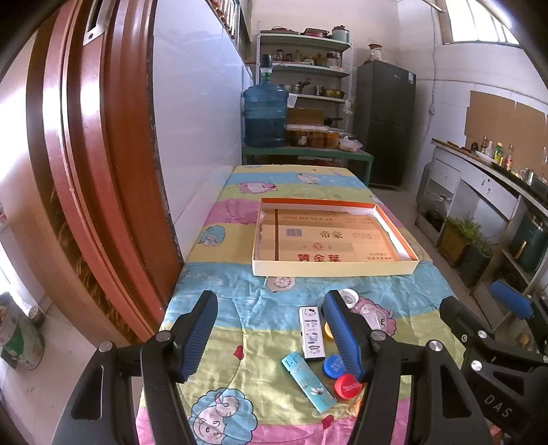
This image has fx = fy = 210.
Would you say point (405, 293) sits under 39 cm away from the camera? yep
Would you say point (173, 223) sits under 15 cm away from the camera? nope
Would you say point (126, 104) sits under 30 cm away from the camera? yep
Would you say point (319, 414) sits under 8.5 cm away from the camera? nope
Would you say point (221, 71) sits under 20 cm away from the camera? nope
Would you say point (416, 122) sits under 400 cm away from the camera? yep
